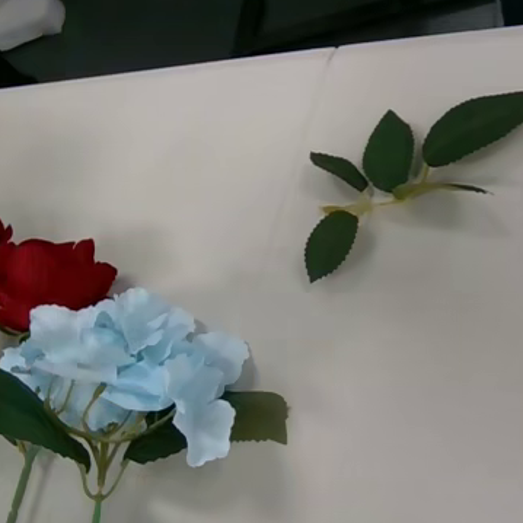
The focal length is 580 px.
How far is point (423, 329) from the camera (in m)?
0.297
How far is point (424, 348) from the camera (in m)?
0.293
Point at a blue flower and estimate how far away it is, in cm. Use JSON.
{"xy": [98, 369], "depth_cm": 28.3}
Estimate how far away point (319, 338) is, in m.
0.324
